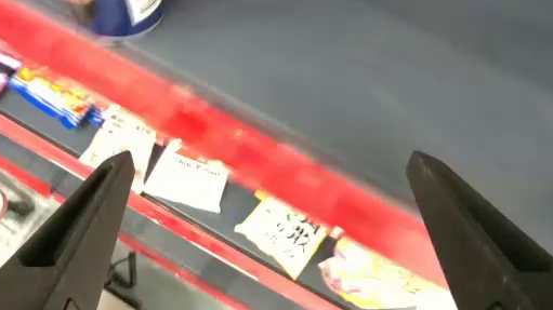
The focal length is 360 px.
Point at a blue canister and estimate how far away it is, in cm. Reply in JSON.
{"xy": [123, 13], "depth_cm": 21.8}
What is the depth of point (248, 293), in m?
0.98
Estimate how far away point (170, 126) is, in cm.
24.7
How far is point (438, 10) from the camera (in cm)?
28.2
